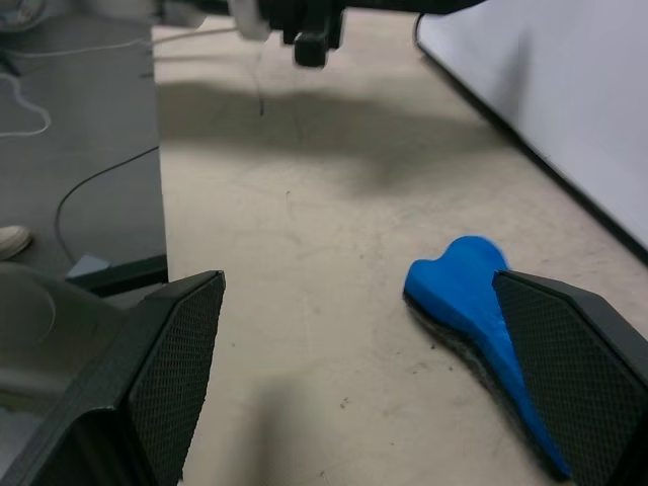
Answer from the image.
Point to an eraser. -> x=467, y=301
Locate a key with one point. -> I can't see the key here.
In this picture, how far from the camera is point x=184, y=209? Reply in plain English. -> The camera is 17.2 centimeters from point x=184, y=209.
